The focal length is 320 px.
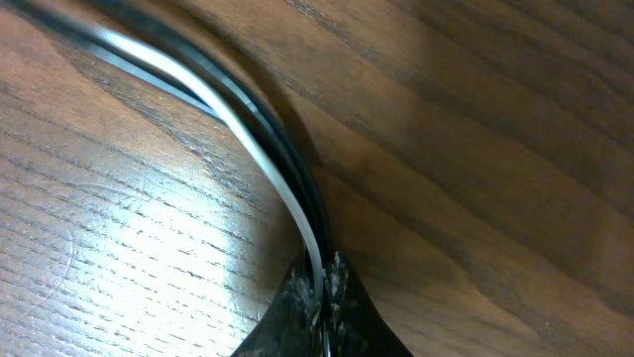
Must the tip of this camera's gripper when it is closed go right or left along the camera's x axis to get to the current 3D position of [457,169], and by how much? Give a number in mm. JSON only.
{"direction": "right", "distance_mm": 42}

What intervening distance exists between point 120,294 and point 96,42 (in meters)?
0.073

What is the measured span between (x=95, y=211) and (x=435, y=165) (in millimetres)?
101

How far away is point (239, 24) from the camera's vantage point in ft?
0.283

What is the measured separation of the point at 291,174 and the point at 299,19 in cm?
4.2

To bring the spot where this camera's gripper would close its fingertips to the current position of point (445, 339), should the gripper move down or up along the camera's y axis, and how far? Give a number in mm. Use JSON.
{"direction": "down", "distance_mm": 18}

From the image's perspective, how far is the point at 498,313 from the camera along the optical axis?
10.2 centimetres

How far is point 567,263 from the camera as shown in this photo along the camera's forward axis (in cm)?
10.0

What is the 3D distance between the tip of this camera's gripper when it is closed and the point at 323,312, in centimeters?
0.6

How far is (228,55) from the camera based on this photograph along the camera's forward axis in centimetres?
8.7

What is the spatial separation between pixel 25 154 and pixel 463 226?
0.129 meters

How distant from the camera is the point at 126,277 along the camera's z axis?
9.7 centimetres

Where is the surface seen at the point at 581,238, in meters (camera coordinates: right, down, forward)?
(0.084, 0.019, 0.099)

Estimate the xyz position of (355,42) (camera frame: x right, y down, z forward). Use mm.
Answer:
(11, -37, 88)

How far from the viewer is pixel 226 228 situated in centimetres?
9.6

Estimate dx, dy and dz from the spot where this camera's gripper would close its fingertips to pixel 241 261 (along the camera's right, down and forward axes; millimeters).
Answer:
(-22, -9, 2)

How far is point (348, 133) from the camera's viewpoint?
9.2cm

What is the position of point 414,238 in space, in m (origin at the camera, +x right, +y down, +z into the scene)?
(0.030, 0.019, 0.097)

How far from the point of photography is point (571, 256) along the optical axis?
10.0 cm

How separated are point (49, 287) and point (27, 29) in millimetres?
74

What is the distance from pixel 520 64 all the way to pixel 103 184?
0.124 m

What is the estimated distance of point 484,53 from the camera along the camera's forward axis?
89 mm
